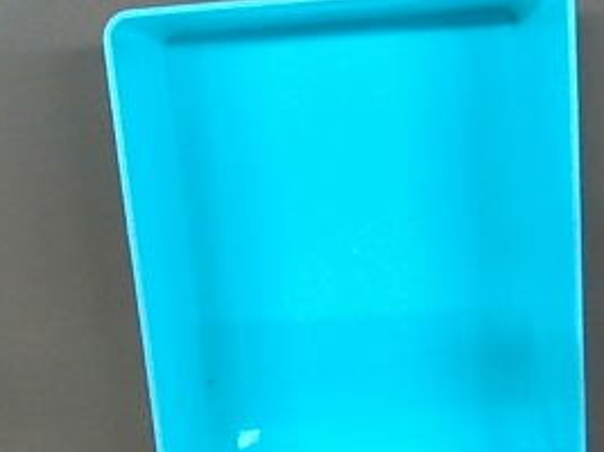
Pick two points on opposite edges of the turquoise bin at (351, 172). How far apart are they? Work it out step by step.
True size ≈ 23.9 cm
Edge pixels: (138, 294), (580, 259)
Apparent size = √((580 − 138)² + (294 − 259)²) = 443 px
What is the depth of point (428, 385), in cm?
57.6
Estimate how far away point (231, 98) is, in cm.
54.2
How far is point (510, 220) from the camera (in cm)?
55.4
